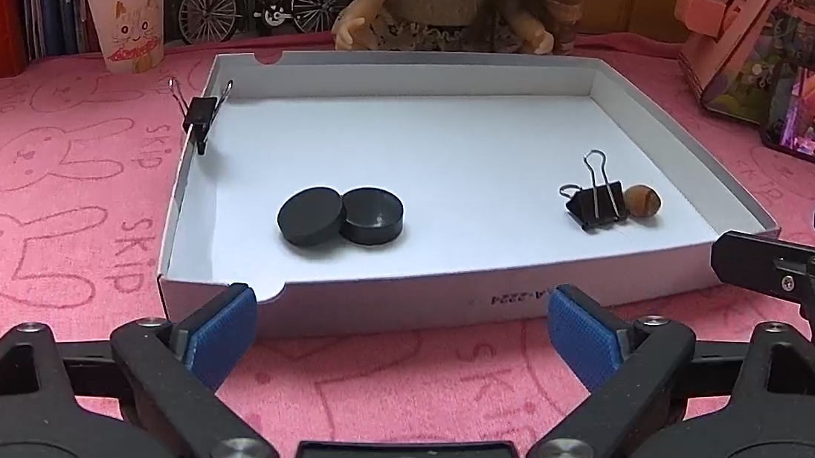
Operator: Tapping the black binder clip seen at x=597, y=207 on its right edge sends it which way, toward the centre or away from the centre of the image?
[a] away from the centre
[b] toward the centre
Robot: b
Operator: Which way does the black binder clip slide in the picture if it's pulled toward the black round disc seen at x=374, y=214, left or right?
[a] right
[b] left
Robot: b
